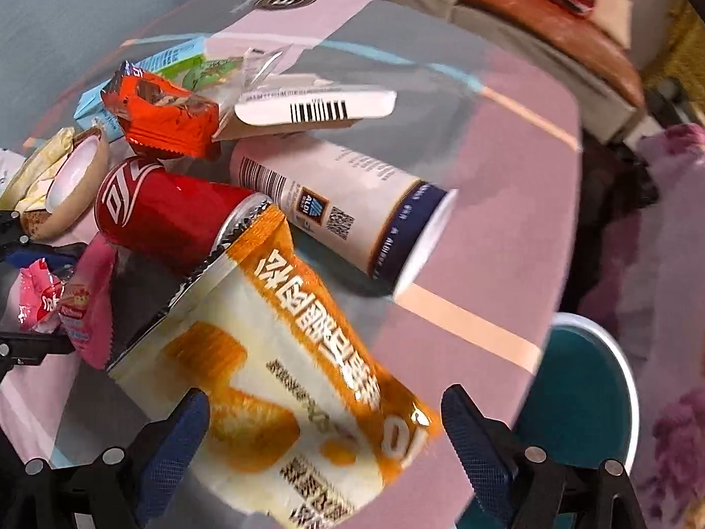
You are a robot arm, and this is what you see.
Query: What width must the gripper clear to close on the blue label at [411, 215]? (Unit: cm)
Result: 1.3 cm
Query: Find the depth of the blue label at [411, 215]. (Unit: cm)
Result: 11.2 cm
